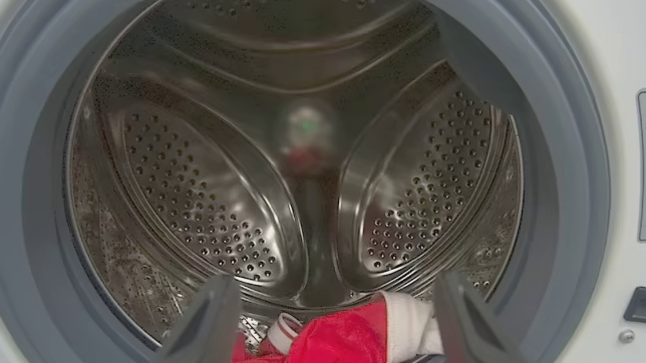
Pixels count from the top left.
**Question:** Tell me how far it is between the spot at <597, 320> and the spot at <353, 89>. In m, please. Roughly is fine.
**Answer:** 0.38 m

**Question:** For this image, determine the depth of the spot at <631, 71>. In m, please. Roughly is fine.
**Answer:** 0.23 m

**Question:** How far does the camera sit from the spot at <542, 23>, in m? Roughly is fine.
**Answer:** 0.22 m

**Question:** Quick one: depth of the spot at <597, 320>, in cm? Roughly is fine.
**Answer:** 27 cm

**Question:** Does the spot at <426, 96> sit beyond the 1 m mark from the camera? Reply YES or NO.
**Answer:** NO

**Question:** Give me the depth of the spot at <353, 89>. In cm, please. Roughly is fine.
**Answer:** 58 cm

